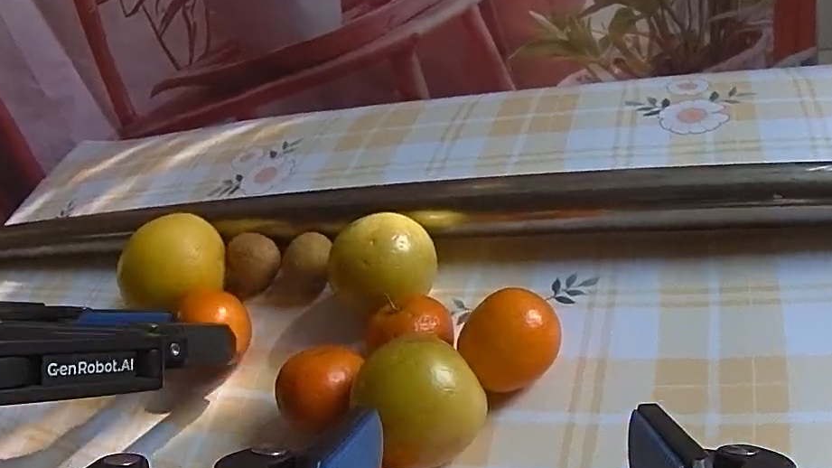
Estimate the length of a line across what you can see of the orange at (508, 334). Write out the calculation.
Actual span ≈ 3.4 cm
Edge pixels: (484, 300), (538, 376)
Span in the image = √((538 - 484)² + (376 - 300)²) = 93 px
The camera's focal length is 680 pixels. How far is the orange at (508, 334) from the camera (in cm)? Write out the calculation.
Depth = focal length × actual span / span in the image = 680 × 3.4 / 93 = 24.9 cm
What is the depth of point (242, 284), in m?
0.326
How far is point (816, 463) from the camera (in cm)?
19.7
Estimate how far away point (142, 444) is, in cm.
27.3
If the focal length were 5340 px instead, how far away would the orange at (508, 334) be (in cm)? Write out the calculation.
Depth = focal length × actual span / span in the image = 5340 × 3.4 / 93 = 195.2 cm
